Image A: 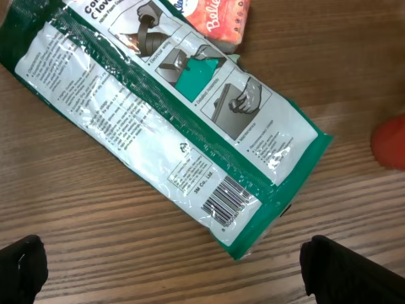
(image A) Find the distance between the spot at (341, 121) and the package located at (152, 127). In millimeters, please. 206mm
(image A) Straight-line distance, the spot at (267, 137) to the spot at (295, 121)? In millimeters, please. 30mm
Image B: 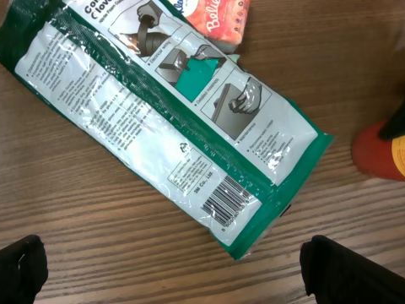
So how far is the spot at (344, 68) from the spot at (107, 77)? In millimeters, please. 248mm
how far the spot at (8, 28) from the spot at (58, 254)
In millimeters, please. 198mm
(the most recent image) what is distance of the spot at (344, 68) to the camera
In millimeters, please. 307mm
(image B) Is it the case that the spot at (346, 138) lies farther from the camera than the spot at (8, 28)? yes
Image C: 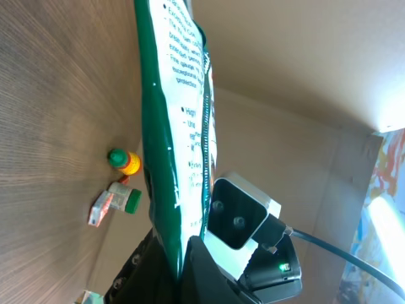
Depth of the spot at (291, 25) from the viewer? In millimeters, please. 514mm
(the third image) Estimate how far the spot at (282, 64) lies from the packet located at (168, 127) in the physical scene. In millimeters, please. 648mm
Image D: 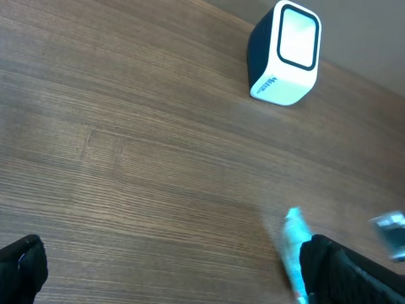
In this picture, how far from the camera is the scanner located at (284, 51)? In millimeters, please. 391mm
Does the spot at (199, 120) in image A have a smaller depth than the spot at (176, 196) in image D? yes
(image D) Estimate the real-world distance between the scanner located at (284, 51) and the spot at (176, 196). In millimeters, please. 251mm
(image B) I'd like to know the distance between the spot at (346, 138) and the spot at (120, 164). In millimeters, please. 236mm
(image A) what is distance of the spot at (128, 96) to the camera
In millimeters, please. 212mm
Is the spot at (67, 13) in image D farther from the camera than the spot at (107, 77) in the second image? yes
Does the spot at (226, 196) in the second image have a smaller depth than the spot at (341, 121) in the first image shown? yes
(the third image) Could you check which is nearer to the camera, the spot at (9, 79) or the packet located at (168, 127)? the packet located at (168, 127)
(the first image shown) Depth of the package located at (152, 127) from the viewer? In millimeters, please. 217mm
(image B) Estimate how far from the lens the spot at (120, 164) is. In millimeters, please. 248mm
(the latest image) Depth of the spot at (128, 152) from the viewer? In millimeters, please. 305mm
